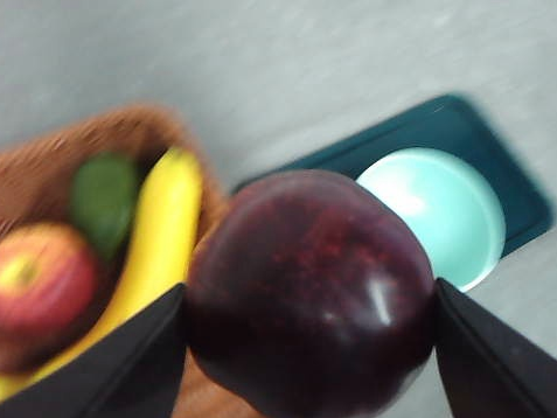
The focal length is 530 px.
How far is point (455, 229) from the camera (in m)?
0.452
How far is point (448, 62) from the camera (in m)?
0.564
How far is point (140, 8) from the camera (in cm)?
54.3
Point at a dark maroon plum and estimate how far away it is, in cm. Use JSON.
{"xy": [310, 301], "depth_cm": 10.2}
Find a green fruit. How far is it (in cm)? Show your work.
Pixel: (106, 201)
Edges: (93, 248), (112, 152)
Span in the image = sqrt((112 - 93)^2 + (248 - 152)^2) = 98 px
Physical span: about 7.4 cm
Distance = focal length * physical span / span in the image = 530 * 7.4 / 98 = 40.0 cm
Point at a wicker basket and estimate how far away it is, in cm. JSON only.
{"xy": [0, 192], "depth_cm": 39.1}
